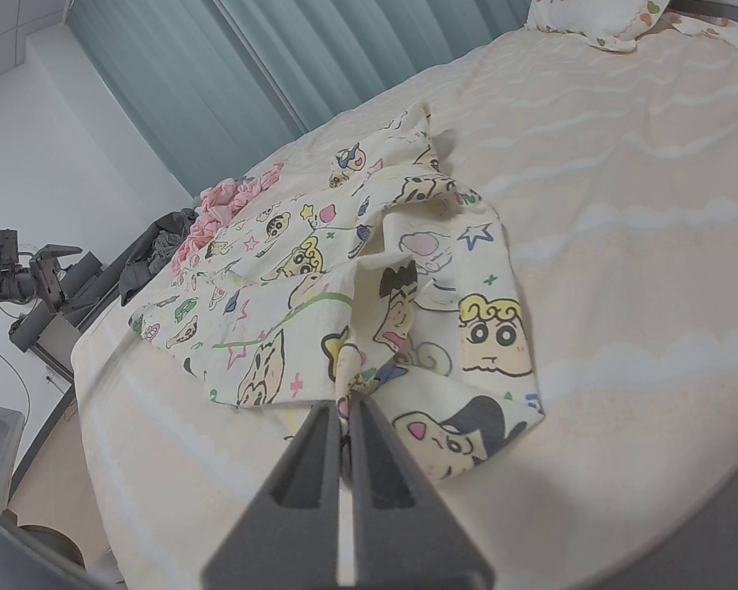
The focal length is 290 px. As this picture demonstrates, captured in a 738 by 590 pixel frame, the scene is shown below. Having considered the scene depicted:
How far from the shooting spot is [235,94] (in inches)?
55.71

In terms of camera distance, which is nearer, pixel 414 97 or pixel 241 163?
pixel 414 97

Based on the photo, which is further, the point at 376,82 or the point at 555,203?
the point at 376,82

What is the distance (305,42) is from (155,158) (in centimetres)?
188.6

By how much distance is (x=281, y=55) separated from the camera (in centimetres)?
120.7

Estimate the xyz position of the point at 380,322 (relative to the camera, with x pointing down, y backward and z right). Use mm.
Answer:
(12, -126, 5)

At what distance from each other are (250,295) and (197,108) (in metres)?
2.192

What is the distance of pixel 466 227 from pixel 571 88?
250mm

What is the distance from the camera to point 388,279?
0.130m

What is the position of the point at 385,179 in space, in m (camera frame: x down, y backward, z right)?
(-0.090, -0.213, 0.014)

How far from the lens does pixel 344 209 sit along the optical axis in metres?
0.291

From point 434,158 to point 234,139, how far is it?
2.013m

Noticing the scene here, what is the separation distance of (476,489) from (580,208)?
6.06 inches

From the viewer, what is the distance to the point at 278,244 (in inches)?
12.23

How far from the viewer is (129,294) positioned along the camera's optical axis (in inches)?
28.23

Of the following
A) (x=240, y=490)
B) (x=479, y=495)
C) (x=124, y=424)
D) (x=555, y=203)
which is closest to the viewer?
(x=479, y=495)

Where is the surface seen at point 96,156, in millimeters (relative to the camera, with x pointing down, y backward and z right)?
(-1123, -1615, -2360)

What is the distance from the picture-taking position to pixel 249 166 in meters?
1.852

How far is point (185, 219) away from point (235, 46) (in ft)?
4.094

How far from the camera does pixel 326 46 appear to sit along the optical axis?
44.62 inches

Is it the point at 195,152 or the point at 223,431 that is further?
the point at 195,152

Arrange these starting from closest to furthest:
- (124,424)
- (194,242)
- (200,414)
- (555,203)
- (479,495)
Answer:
(479,495) < (555,203) < (200,414) < (124,424) < (194,242)

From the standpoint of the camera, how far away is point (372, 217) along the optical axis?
0.202 m
